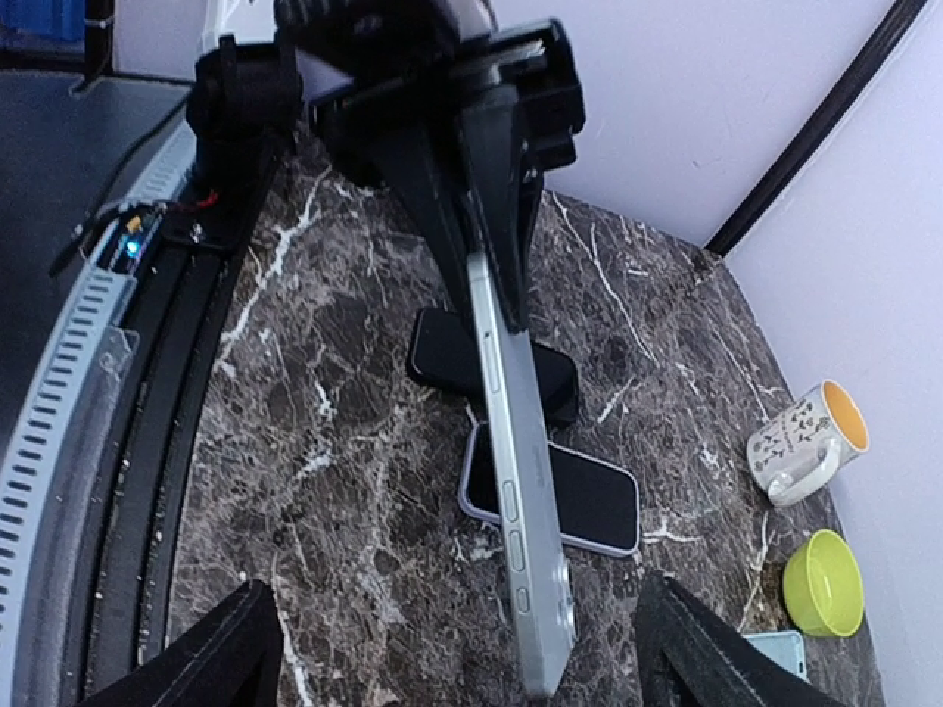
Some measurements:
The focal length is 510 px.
Question: How far forward is the black phone at [597, 494], measured from the fingertips along where the gripper points in cm?
Answer: 22.6

Question: do i go right to grab the white-rimmed phone at [538, 573]?
Answer: Yes

Question: Along the approach direction, how far must the gripper still advance to reach the white-rimmed phone at [538, 573] in cm?
Answer: 3.5

